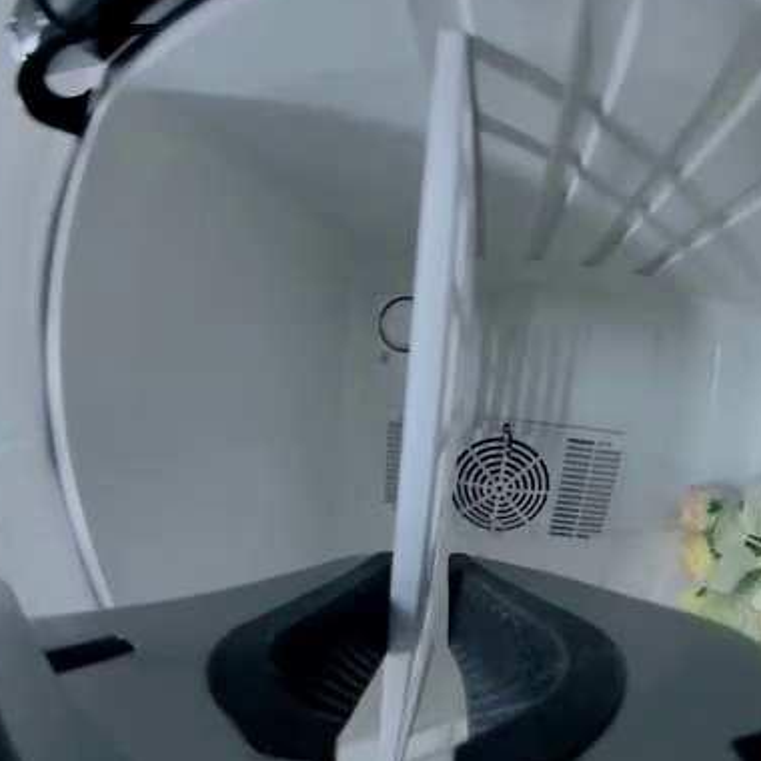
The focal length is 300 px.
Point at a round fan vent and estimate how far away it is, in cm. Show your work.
Pixel: (503, 483)
Edges: (466, 517), (534, 449)
Apparent span = sqrt((534 - 466)^2 + (517 - 449)^2) = 96 px
Physical span: about 8.1 cm
Distance = focal length * physical span / apparent span = 300 * 8.1 / 96 = 25.3 cm
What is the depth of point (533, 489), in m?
0.238
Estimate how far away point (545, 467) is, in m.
0.235
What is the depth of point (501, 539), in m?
0.250
